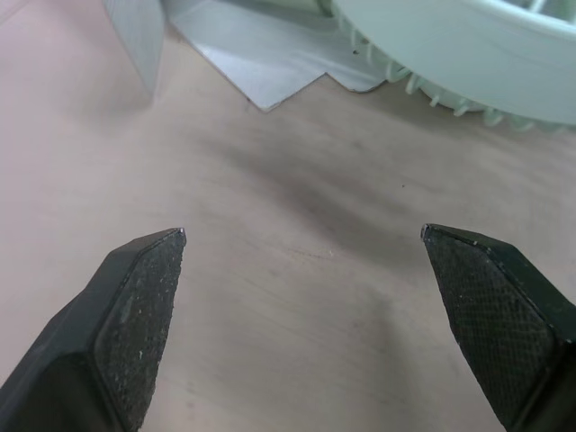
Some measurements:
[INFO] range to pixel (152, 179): 13.9 cm.
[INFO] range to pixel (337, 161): 13.9 cm.
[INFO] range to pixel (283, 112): 15.1 cm.
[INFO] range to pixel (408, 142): 14.2 cm.
